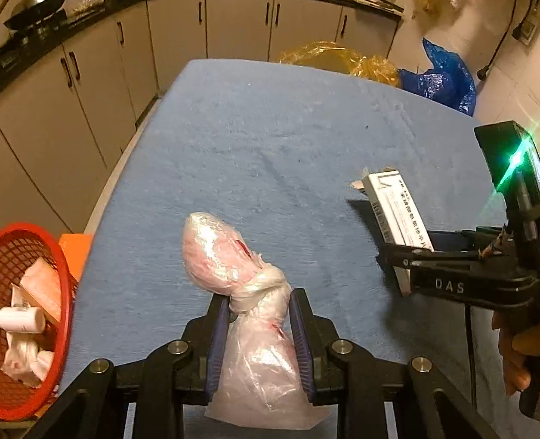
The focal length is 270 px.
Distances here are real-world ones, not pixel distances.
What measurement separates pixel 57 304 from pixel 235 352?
25.8 cm

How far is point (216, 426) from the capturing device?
0.447ft

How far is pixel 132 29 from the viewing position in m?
0.984

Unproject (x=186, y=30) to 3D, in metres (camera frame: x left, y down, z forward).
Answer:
(0.472, -1.106, 1.191)

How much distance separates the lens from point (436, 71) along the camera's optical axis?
680mm

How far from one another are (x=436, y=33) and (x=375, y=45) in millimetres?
516

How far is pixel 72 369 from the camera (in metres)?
0.135

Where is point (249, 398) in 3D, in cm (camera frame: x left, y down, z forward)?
(0.7, 6.8, 8.4)

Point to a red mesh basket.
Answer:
(20, 228)

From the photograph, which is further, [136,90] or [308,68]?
[136,90]

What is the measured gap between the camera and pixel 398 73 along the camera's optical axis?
28.94 inches

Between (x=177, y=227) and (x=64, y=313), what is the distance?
125mm

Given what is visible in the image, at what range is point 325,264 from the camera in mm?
219

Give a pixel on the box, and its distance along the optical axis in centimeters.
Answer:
(395,208), 21.8 centimeters

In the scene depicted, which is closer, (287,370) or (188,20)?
(287,370)

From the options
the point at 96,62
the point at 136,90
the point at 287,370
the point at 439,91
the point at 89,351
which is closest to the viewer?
the point at 287,370

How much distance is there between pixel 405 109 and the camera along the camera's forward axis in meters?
0.409

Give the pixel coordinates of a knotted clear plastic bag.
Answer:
(214, 251)

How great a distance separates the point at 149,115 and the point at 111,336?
1.636 meters

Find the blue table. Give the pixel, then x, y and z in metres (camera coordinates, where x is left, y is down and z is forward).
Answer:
(283,135), at (-0.017, -0.102, 0.310)

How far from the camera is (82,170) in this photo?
0.910 meters
